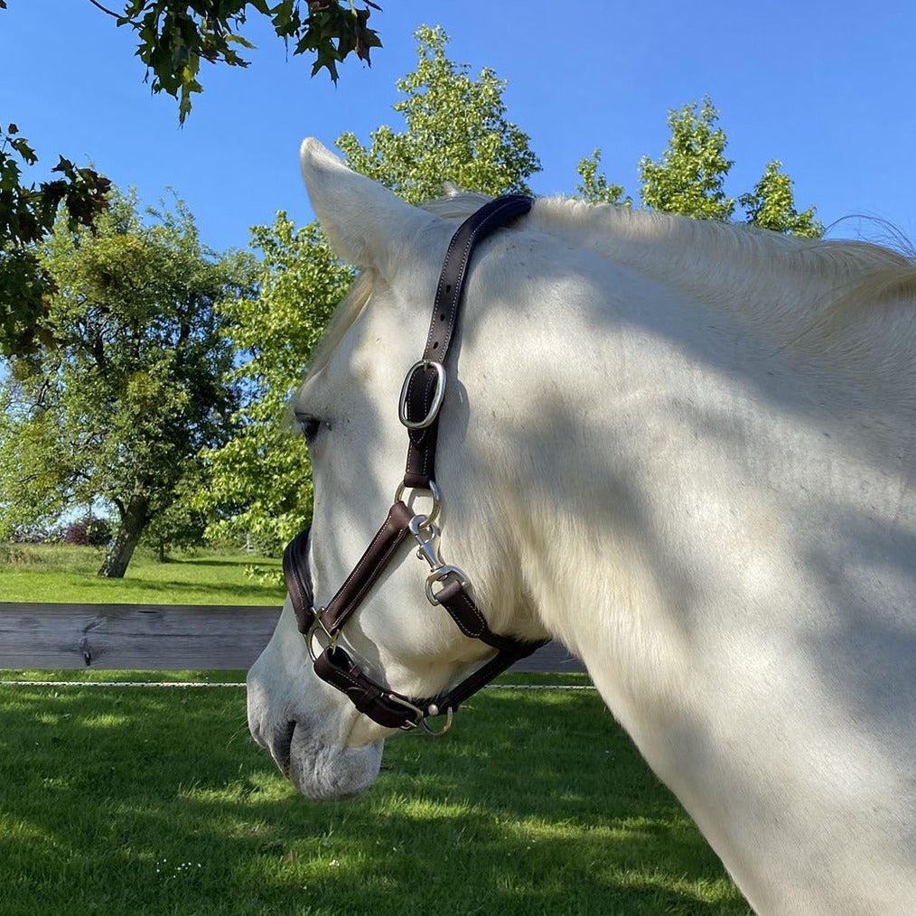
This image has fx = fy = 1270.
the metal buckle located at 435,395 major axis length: 0.060 m
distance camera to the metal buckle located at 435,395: 1.072 m
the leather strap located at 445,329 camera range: 1.087 m
